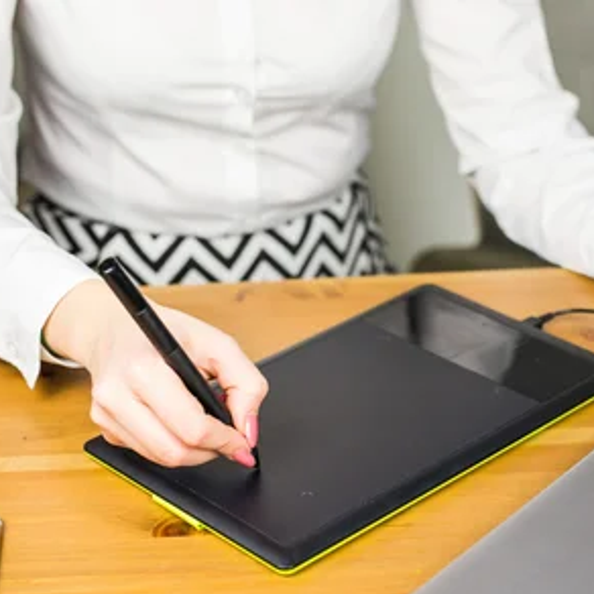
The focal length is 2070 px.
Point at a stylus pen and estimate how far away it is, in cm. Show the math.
Pixel: (161, 338)
Opposite edges: (102, 261), (230, 426)
Size in pixels = sqrt((230 - 102)^2 + (426 - 261)^2) = 209 px
Real size ≈ 11.3 cm
Depth = focal length * real size / size in pixels = 2070 * 11.3 / 209 = 111.9 cm
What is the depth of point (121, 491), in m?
1.17
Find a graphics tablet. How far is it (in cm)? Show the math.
Pixel: (375, 424)
Opposite edges: (171, 509), (586, 350)
Size in pixels = sqrt((586 - 171)^2 + (509 - 350)^2) = 444 px
Real size ≈ 25.8 cm
Depth = focal length * real size / size in pixels = 2070 * 25.8 / 444 = 120.3 cm
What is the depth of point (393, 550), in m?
1.12
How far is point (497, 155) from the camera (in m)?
1.55
